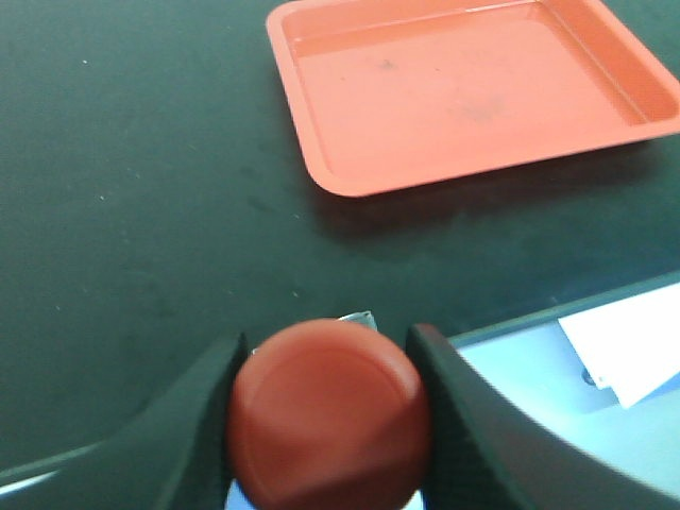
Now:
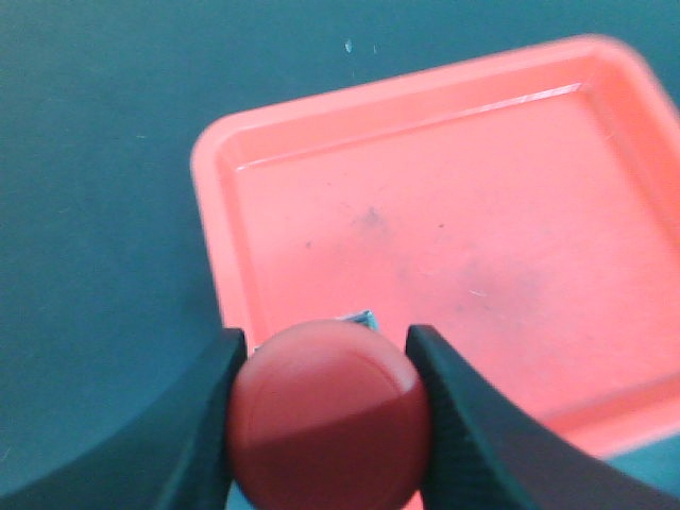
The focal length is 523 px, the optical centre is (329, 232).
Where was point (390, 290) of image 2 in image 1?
[400, 101]
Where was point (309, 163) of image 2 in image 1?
[345, 38]
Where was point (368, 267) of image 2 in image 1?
[384, 89]
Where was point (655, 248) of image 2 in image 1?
[589, 80]
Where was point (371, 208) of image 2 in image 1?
[387, 61]
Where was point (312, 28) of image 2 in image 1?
out of view
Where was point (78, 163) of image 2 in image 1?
[189, 40]
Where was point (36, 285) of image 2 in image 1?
[160, 98]
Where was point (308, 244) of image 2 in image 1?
[343, 78]
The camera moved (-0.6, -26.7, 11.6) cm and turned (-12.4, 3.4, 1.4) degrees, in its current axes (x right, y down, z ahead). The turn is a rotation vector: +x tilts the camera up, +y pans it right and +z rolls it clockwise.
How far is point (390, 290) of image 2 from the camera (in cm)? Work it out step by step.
Match in image 1: (400, 101)
Lens distortion: small
Without the rotation = (400, 101) rotated by (12.4, -3.4, -1.4) degrees = (368, -29)
Parallax in y = -29 - 290 = -319 px
Pixels from centre = -29 - 232 = -261 px
Depth = (focal length * move down - pixels from centre * move ahead) / parallax = (523 * (-26.7) - (-261) * 11.6) / (-319) = (-13964.1 - (-3027.6)) / (-319) = -10936.5 / (-319) = 34.3 cm
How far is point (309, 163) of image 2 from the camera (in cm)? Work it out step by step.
Match in image 1: (345, 38)
Lens distortion: small
Without the rotation = (345, 38) rotated by (12.4, -3.4, -1.4) degrees = (307, -104)
Parallax in y = -104 - 163 = -267 px
Pixels from centre = -104 - 232 = -336 px
Depth = (focal length * move down - pixels from centre * move ahead) / parallax = (523 * (-26.7) - (-336) * 11.6) / (-267) = (-13964.1 - (-3897.6)) / (-267) = -10066.5 / (-267) = 37.7 cm
